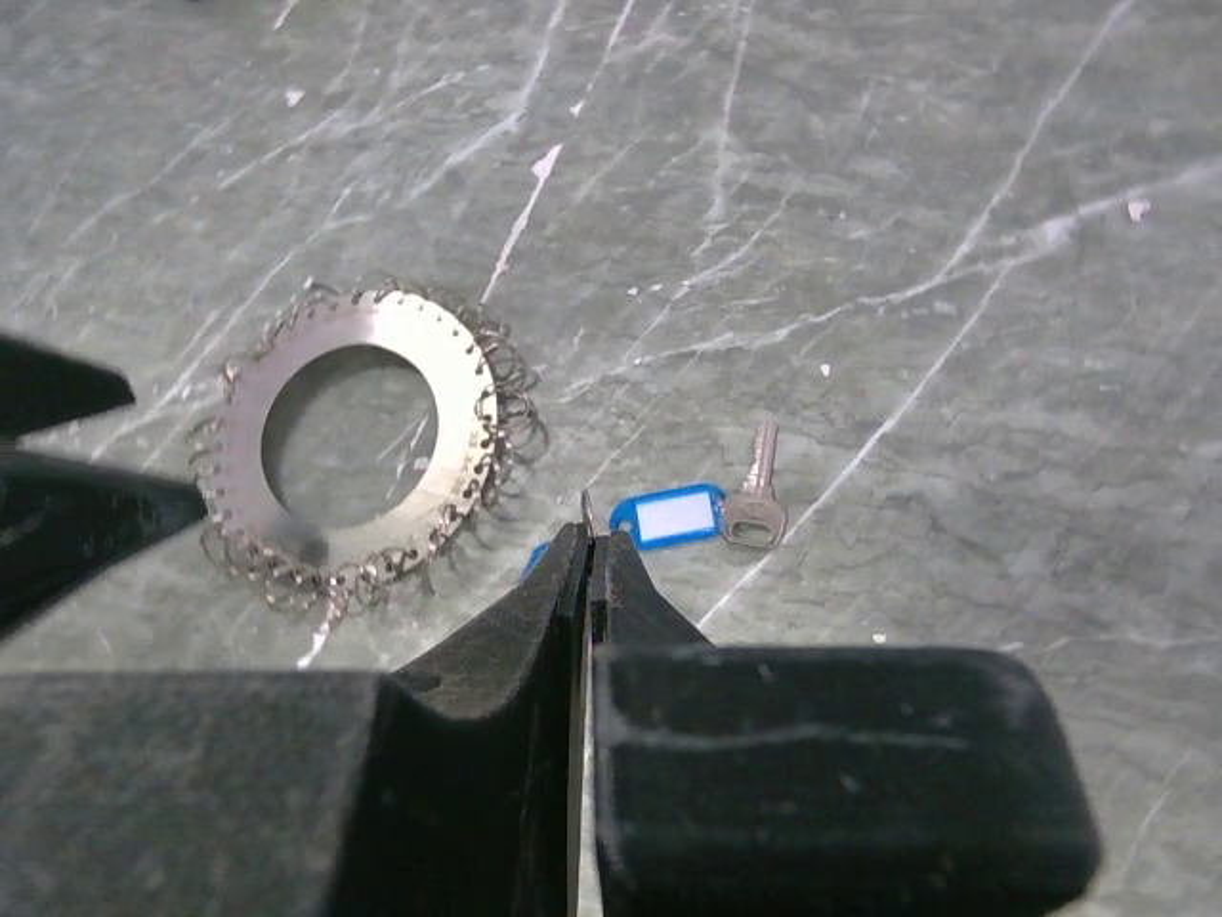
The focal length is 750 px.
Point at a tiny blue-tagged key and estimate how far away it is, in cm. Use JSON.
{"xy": [684, 514], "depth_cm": 29.6}
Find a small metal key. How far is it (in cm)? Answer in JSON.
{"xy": [753, 516], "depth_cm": 29.0}
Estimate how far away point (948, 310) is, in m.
0.304
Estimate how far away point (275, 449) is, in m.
0.354
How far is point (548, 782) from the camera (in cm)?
6.1
